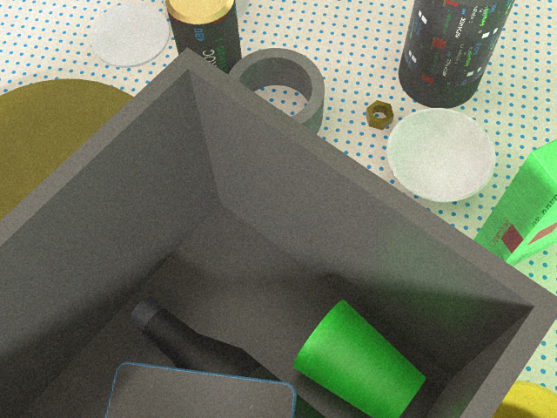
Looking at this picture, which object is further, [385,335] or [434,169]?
[434,169]

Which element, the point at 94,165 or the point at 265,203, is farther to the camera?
the point at 265,203

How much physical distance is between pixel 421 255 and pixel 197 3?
1.089ft

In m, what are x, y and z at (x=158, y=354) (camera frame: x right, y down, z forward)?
(-0.108, 0.132, 0.587)

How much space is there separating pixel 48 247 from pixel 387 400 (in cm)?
28.0

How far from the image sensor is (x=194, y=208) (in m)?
0.607

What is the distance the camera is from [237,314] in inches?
23.68

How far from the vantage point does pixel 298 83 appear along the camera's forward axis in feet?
2.277

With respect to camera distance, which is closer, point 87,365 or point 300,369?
point 300,369

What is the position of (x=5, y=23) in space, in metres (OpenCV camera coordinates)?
(-0.319, -0.218, 0.760)

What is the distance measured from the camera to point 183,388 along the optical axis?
51.1 cm

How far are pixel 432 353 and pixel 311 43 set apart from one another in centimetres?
37.2

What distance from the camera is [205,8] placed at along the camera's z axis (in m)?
0.604

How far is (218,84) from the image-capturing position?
44.8cm

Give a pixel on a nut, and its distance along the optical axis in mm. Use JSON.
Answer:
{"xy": [382, 109], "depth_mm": 689}

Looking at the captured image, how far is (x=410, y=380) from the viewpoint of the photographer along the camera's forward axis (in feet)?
1.683

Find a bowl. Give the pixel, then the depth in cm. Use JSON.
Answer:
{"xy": [440, 155], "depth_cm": 66.7}

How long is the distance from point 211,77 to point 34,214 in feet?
0.491

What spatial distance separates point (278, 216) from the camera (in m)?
0.563
